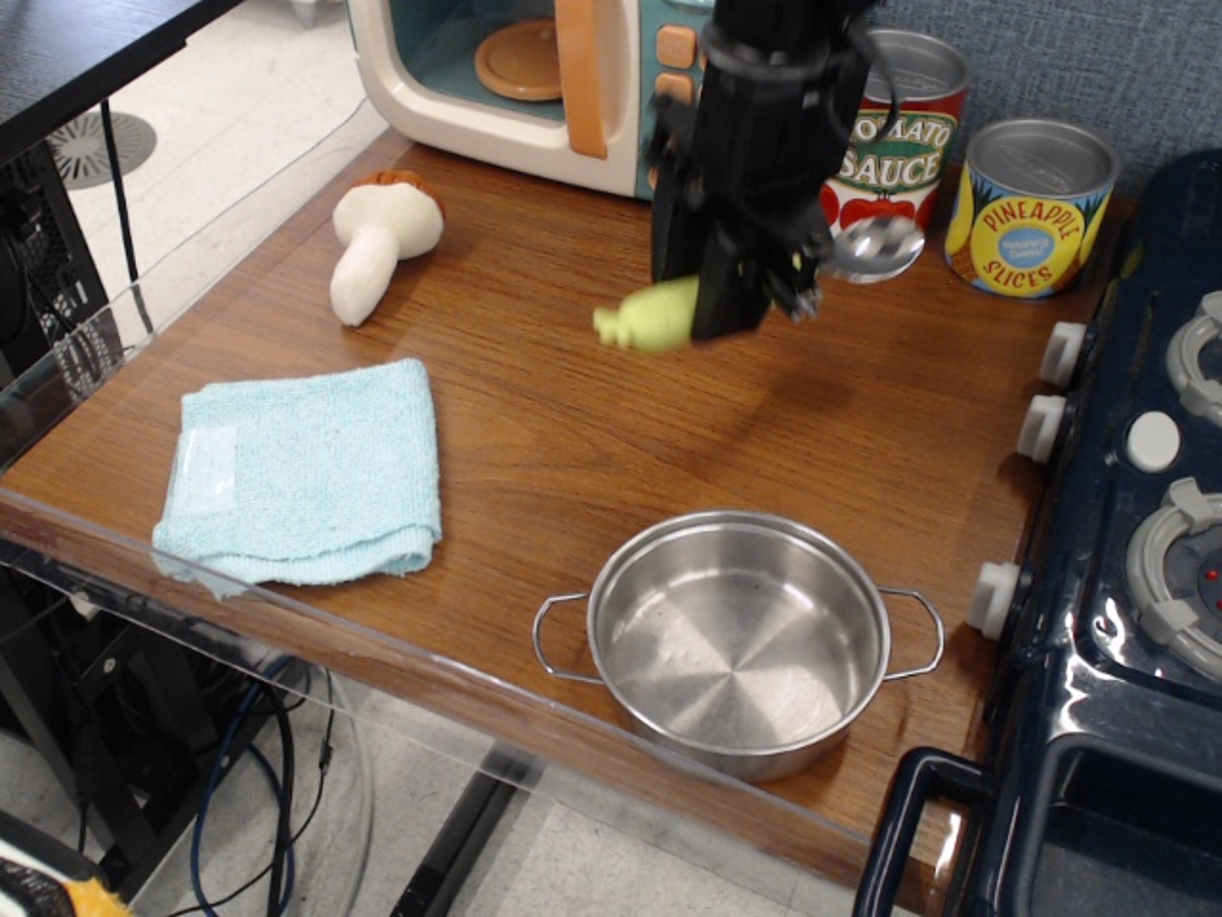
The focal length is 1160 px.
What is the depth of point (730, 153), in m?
0.375
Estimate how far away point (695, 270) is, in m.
0.441
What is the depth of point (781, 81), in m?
0.348
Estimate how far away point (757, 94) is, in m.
0.355
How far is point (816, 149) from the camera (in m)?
0.385
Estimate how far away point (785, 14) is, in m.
0.337
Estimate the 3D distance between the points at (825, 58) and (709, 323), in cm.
10.0
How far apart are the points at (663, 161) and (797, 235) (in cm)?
8.0
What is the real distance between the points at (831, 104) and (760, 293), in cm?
7.2
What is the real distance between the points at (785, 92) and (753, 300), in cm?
8.2
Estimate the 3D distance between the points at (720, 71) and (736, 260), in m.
0.062
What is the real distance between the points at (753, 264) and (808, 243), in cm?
2.8
